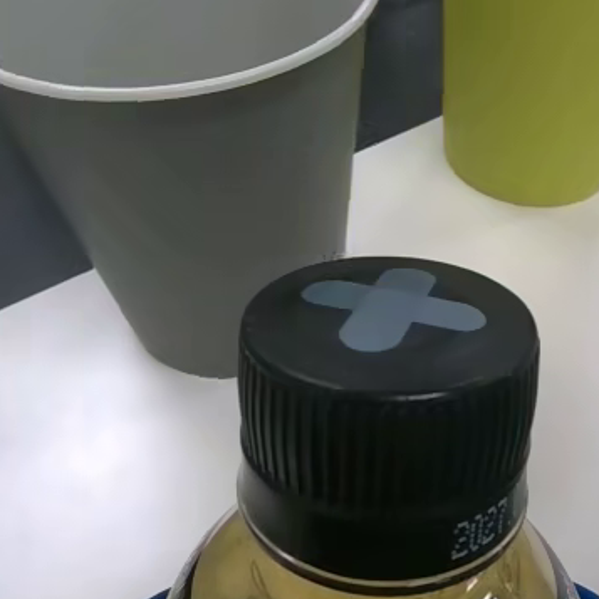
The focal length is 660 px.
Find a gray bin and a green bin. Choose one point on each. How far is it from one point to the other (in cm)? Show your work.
Gray bin: at (178, 128), depth ≈ 27.3 cm
Green bin: at (572, 10), depth ≈ 41.6 cm
Offset across the image ≈ 24.3 cm
Depth offset = 41.6 - 27.3 = 14.3 cm
Distance = √(offset across the image² + depth offset²) = √(24.3² + 14.3²) = 28.2 cm
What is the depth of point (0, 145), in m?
1.748
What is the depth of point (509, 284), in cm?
51.3
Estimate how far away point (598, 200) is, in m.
0.573
